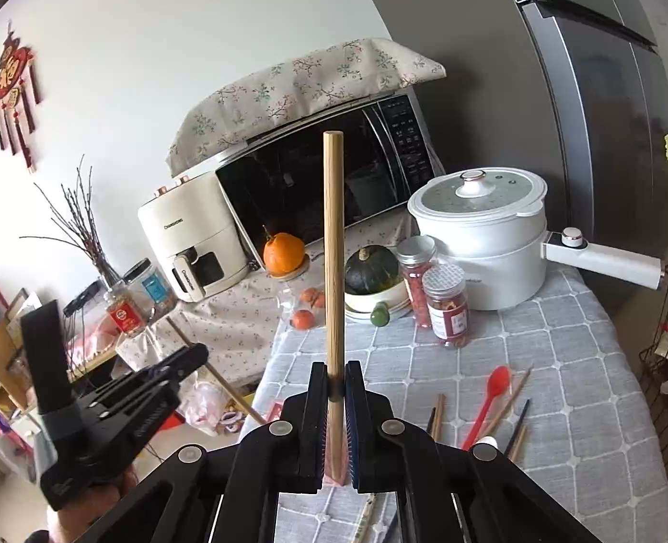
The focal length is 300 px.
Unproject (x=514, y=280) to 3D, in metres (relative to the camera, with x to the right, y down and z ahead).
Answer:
(0.266, 0.009, 0.379)

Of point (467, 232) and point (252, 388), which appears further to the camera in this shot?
point (252, 388)

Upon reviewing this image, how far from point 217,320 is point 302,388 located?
36.2 centimetres

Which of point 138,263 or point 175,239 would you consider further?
point 138,263

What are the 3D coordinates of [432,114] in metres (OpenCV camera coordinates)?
(0.301, -0.492, 0.789)

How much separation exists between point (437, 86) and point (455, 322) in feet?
2.228

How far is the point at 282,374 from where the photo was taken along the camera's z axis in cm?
49.9

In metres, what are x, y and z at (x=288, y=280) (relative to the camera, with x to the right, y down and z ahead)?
(-0.086, 0.017, 0.551)

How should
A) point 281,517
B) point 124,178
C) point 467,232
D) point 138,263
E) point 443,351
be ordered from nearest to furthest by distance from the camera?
1. point 281,517
2. point 467,232
3. point 443,351
4. point 138,263
5. point 124,178

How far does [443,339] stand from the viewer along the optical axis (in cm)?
40.1

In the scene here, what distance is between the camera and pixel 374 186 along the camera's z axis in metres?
0.628

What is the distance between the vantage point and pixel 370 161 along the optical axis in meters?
0.598

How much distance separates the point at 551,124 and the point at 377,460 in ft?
2.017

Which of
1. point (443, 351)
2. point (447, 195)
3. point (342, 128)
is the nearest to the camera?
point (443, 351)

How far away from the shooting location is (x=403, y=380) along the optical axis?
39.5 cm

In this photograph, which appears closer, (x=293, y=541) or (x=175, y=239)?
(x=293, y=541)

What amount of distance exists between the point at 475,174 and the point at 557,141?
0.228 metres

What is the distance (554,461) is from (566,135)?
522 millimetres

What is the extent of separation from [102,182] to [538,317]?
1.208 metres

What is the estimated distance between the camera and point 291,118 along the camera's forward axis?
1.702 feet

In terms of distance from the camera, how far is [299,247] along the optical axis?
1.751ft

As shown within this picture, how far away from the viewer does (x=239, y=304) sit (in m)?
0.712

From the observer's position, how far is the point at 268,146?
54.3 cm
